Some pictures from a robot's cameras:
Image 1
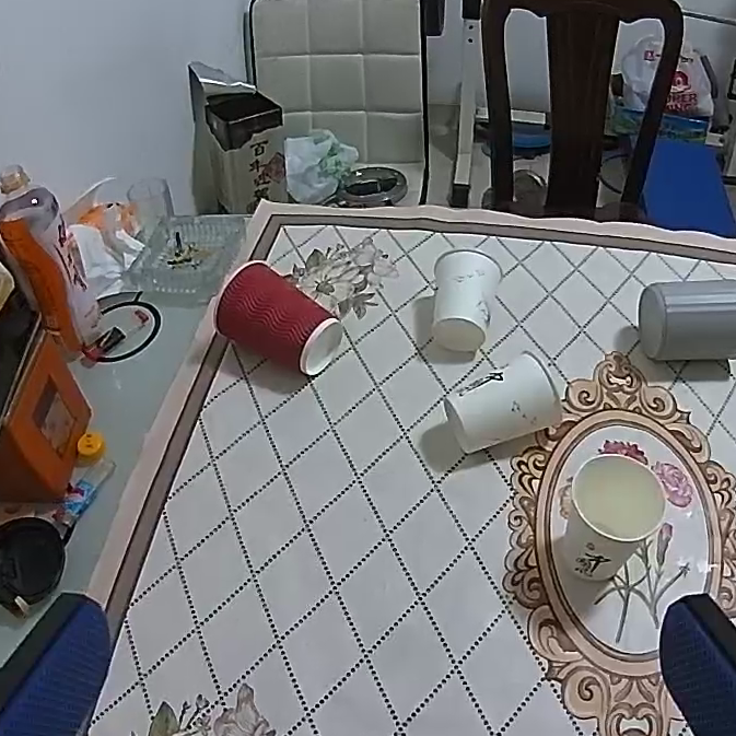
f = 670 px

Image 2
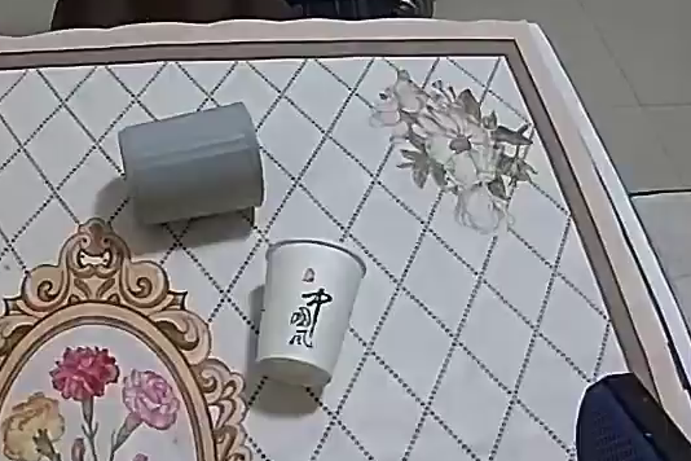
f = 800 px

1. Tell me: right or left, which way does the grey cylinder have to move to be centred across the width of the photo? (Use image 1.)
left
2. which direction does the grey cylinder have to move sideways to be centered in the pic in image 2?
right
